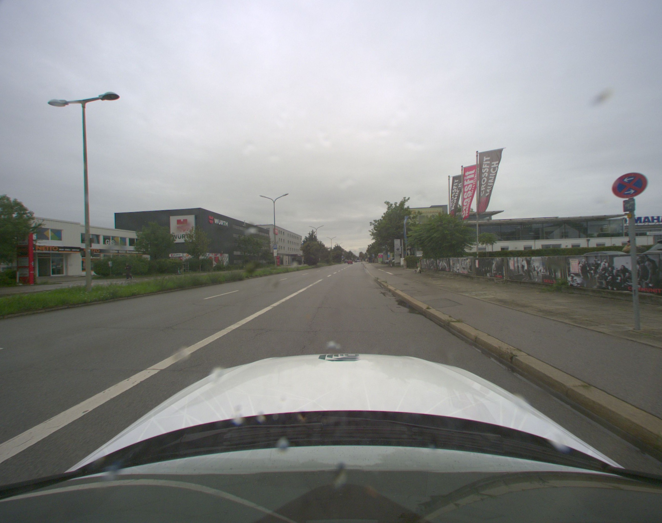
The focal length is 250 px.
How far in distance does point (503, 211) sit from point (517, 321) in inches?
2280

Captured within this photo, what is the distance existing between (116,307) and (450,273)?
59.3 feet

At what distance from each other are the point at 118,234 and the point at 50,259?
10.1 meters

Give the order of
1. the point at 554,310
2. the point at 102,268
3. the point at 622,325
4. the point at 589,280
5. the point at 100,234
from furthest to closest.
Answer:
1. the point at 100,234
2. the point at 102,268
3. the point at 589,280
4. the point at 554,310
5. the point at 622,325

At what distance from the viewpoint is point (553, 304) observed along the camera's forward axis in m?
6.71

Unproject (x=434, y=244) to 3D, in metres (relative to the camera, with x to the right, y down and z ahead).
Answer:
(6.96, -1.10, 17.53)

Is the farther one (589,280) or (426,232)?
(426,232)

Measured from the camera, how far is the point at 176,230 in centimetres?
4893

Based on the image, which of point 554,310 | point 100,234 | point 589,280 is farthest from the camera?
point 100,234

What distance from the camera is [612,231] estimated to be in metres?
42.2

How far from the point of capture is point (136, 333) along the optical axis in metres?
5.76

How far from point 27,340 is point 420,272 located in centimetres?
2237

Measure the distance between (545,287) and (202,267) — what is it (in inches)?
1831

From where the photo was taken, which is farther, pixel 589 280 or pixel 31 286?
pixel 31 286

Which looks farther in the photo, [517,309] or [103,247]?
[103,247]

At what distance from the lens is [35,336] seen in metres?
5.61

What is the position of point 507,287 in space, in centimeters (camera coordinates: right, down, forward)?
(738, 116, 1062)

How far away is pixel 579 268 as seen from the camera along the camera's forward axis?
7.64 meters

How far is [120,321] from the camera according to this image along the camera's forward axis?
23.2ft

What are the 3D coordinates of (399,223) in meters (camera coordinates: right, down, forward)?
(12.60, -7.05, 48.89)

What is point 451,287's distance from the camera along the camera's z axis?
1195cm

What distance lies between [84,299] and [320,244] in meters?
47.5

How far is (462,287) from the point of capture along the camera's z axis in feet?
38.1
